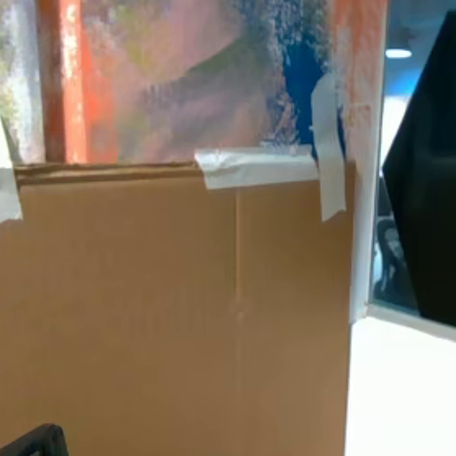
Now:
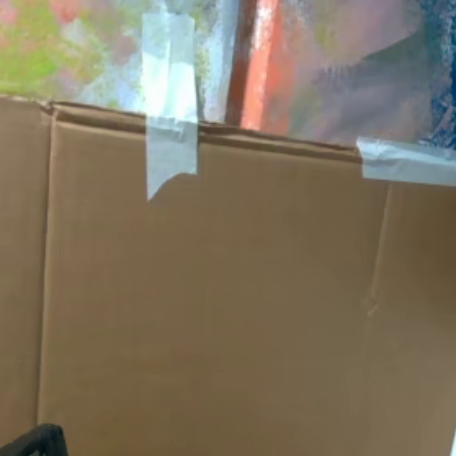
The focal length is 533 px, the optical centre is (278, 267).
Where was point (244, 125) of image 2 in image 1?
[68, 159]
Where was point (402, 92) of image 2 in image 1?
[235, 98]
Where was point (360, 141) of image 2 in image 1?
[198, 154]
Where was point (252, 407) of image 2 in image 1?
[132, 431]
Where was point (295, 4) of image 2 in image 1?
[101, 27]
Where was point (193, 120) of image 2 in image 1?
[7, 165]
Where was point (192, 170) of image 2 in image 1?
[17, 216]
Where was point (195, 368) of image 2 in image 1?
[61, 407]
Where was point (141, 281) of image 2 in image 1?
out of view
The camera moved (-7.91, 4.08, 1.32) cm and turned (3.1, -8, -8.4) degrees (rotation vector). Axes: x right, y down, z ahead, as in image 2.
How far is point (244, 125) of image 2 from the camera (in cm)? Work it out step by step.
Match in image 1: (68, 159)
Lens distortion: small
With the camera's turn undone = (68, 159) rotated by (-3.1, 8, 8.4) degrees = (166, 170)
Parallax in x = 166 − 244 = -78 px
Pixels from centre = 166 − 278 = -112 px
Depth = (focal length × move right − pixels from centre × move ahead) ÷ parallax = (533 × (-7.91) − (-112) × 1.32) ÷ (-78) = (-4216.03 − (-147.84)) ÷ (-78) = -4068.19 ÷ (-78) = 52.2 cm
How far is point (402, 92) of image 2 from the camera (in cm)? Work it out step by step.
Match in image 1: (235, 98)
Lens distortion: small
With the camera's turn undone = (235, 98) rotated by (-3.1, 8, 8.4) degrees = (332, 130)
Parallax in x = 332 − 402 = -70 px
Pixels from centre = 332 − 278 = 54 px
Depth = (focal length × move right − pixels from centre × move ahead) ÷ parallax = (533 × (-7.91) − 54 × 1.32) ÷ (-70) = (-4216.03 − 71.28) ÷ (-70) = -4287.31 ÷ (-70) = 61.2 cm
